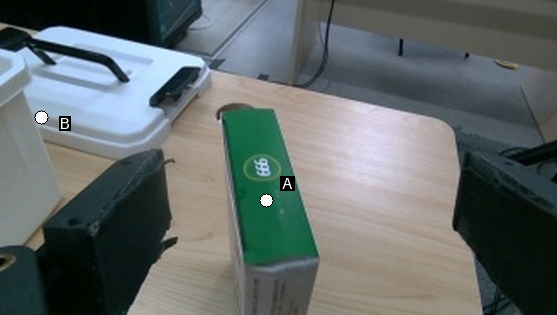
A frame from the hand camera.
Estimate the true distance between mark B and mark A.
It comes to 12.2 inches.
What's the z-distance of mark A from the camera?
The camera is 5.8 inches from mark A.
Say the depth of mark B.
13.9 inches from the camera.
